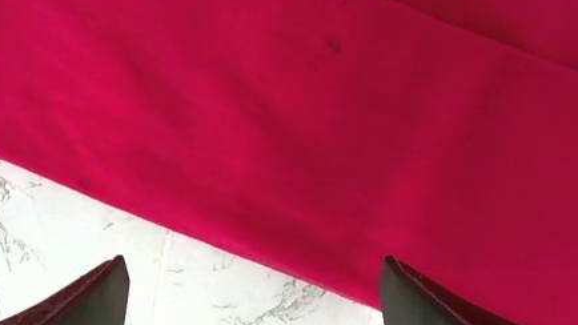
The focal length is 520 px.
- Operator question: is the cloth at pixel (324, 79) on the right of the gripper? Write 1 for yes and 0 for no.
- 1
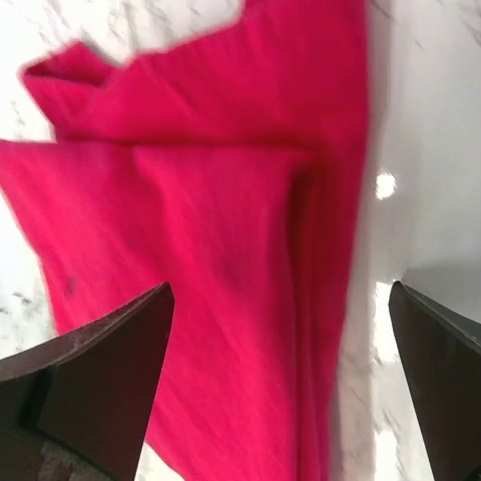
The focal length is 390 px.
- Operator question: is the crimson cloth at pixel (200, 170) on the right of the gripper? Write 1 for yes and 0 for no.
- 0
